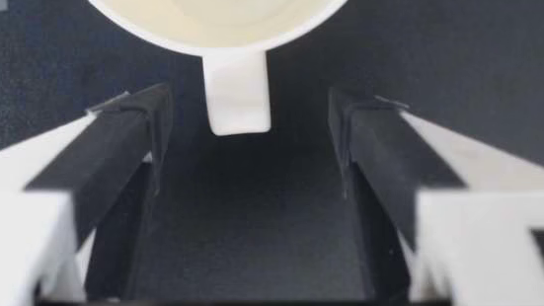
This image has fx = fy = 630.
[INFO] the handle at pixel x=237, y=80 camera depth (m): 0.15
